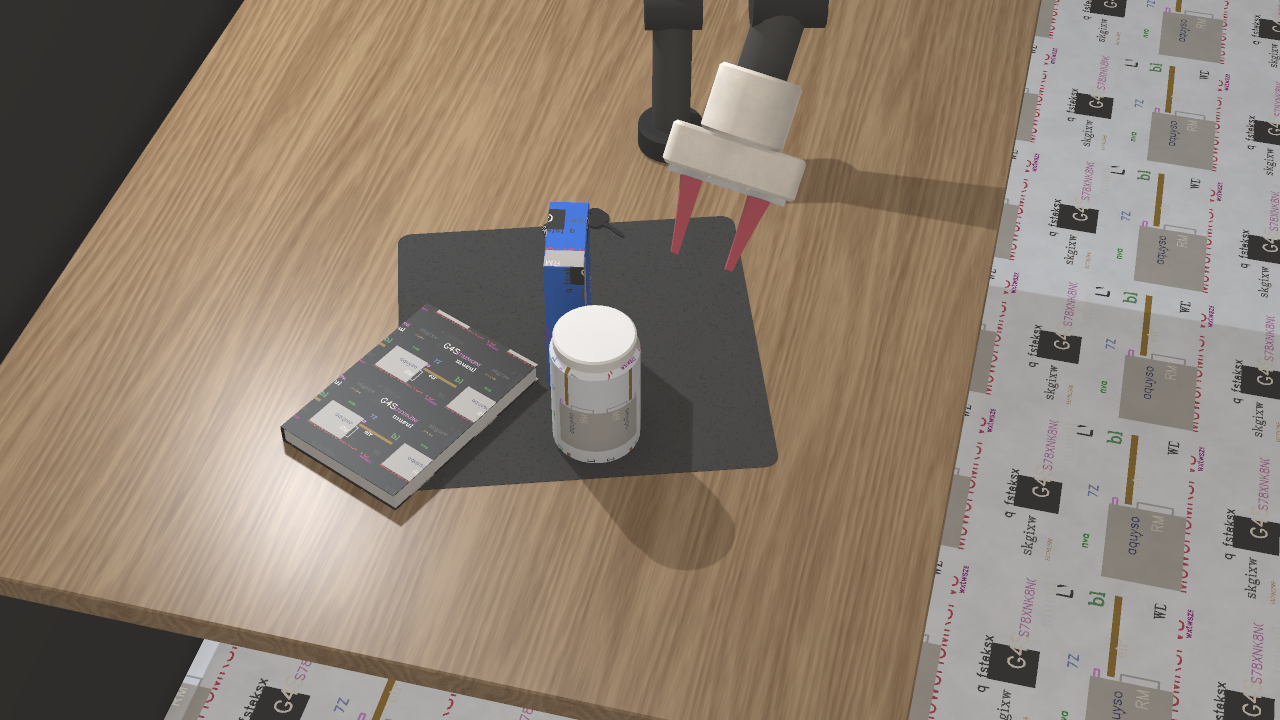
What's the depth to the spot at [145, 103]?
around 2.28 m
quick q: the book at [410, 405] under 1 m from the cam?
no
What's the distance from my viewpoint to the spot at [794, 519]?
around 1.88 m
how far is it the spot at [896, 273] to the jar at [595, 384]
around 0.44 m
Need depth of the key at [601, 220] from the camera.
around 2.17 m
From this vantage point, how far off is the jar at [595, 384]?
around 1.84 m
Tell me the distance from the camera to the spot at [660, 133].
around 2.23 m
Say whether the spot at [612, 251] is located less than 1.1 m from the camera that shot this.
no
